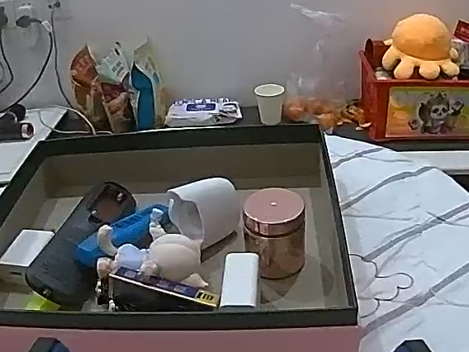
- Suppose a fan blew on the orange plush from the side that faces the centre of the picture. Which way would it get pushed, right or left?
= right
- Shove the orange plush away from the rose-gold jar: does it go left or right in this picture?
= right
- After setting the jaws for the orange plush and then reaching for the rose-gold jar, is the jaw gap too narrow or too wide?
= too wide
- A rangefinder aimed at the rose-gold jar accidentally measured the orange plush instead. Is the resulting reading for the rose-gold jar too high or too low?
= too high
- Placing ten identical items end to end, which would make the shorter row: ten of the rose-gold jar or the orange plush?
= the rose-gold jar
